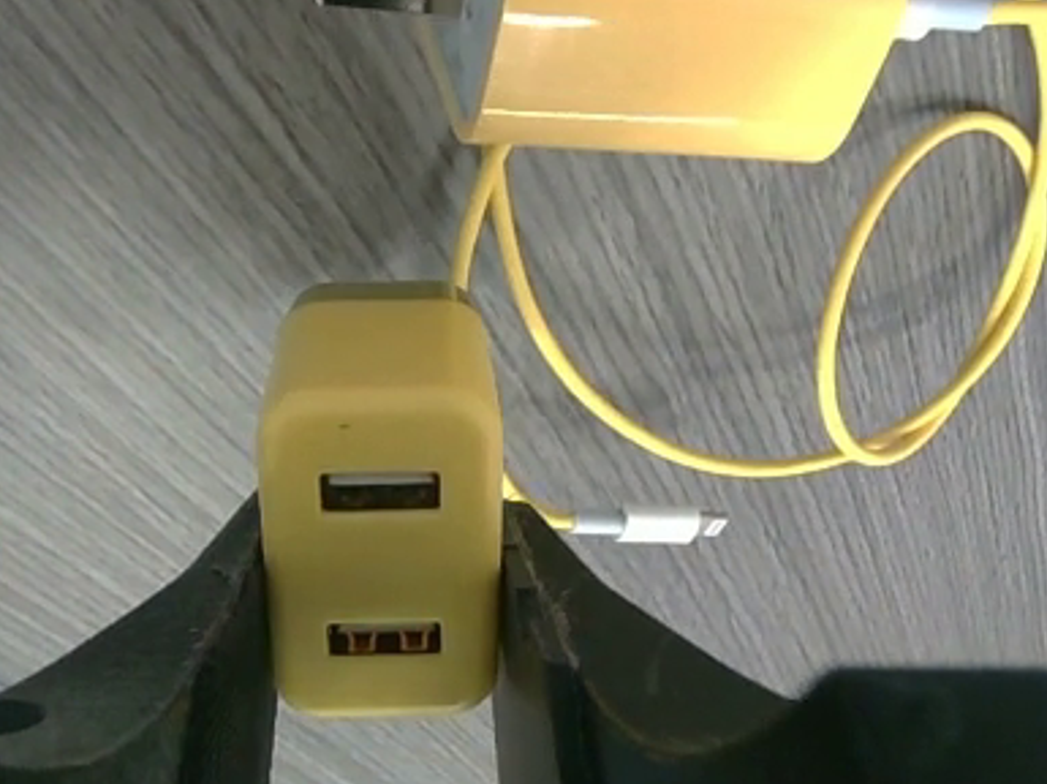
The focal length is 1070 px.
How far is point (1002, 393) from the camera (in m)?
0.230
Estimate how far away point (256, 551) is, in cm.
11.8
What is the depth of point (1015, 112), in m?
0.177
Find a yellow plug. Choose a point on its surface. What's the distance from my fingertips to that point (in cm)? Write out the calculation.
Where the fingertips would meet: at (394, 510), depth ≈ 14.9 cm
Yellow plug: at (382, 412), depth ≈ 11.0 cm
Ahead = object depth - fingertip depth = 11.0 - 14.9 = -3.9 cm
Right of the fingertips ≈ 0.0 cm
Down from the fingertips ≈ -1.5 cm
Straight-line distance = √(ahead² + right² + down²) = √((-3.9)² + 0.0² + (-1.5)²) = 4.2 cm
